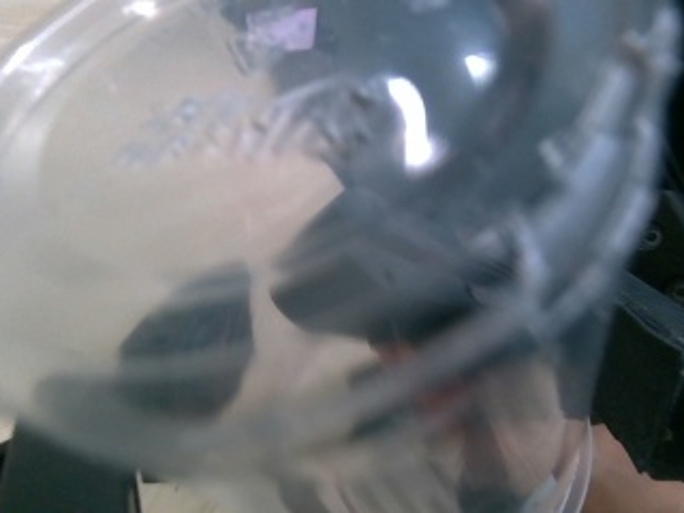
Is it the case that the spot at pixel (60,54) lies farther from the camera than the spot at pixel (13,182)? Answer yes or no.

yes

Estimate the extra distance from the camera to the spot at pixel (18,22) compared with the spot at pixel (18,182).

4.6cm

What's the camera's distance to the spot at pixel (5,227)?

17.8cm

For this image, determine the depth of the spot at pixel (9,251).

17.4cm

I'm wondering how far the spot at pixel (9,251) is from the spot at pixel (5,227).

1.1cm

